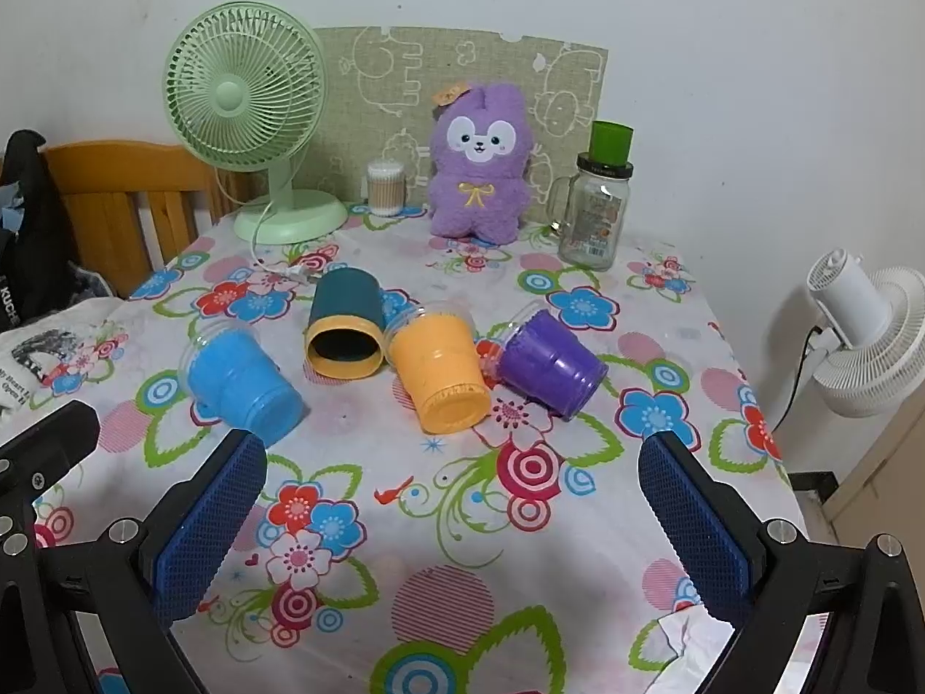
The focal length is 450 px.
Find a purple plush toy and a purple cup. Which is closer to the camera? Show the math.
Purple plush toy: at (482, 141), depth ≈ 56.7 cm
Purple cup: at (542, 361), depth ≈ 33.7 cm
Compare the depths: 33.7 < 56.7
Answer: purple cup
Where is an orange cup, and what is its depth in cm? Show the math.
Location: (433, 355)
Edge pixels: (400, 377), (478, 357)
Apparent size = √((478 - 400)² + (377 - 357)²) = 81 px
Real size ≈ 6.1 cm
Distance = focal length · real size / apparent size = 450 · 6.1 / 81 = 33.9 cm
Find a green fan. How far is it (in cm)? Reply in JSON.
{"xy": [247, 68], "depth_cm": 41.8}
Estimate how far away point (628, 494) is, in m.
0.289
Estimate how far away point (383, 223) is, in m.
0.649
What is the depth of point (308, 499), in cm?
27.4
